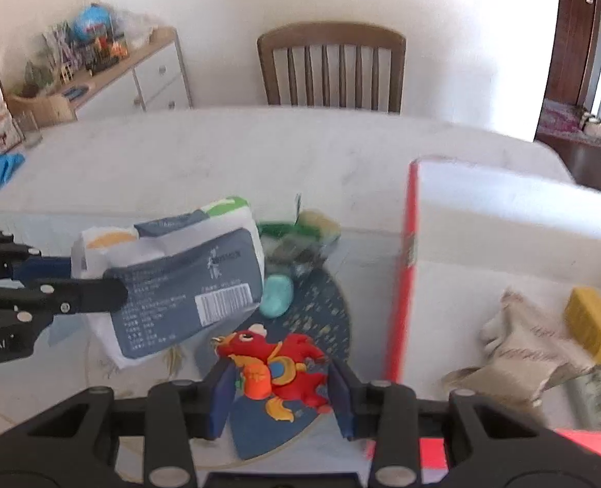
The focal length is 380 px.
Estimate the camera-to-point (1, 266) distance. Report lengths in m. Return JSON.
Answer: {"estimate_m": 0.154}
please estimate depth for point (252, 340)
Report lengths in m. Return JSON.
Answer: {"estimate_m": 0.148}
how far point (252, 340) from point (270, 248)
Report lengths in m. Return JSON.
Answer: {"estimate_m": 0.248}
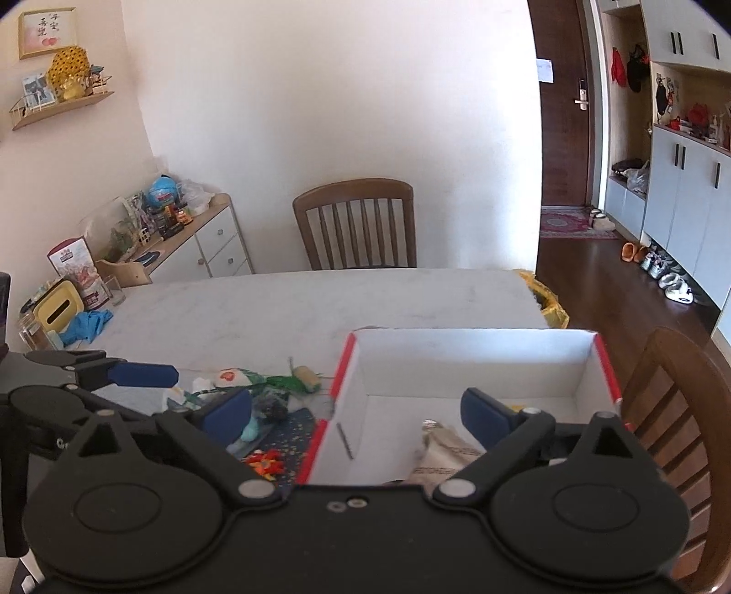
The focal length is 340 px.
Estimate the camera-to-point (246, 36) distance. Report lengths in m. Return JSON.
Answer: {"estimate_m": 0.920}
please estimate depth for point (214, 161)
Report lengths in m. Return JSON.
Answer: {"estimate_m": 1.254}
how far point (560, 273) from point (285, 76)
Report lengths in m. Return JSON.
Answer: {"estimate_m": 1.862}
